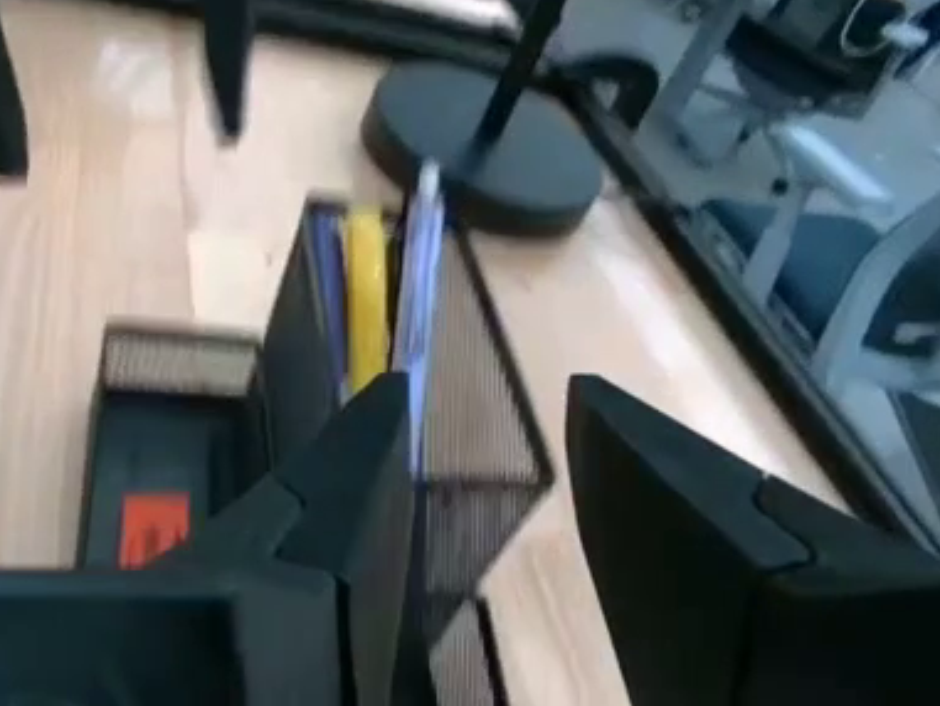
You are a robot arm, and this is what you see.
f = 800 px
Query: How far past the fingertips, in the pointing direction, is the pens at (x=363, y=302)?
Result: 4.6 inches.
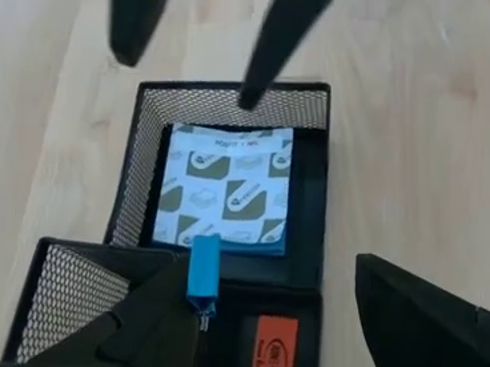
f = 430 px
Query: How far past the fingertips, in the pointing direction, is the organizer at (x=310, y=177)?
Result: 5.6 inches.
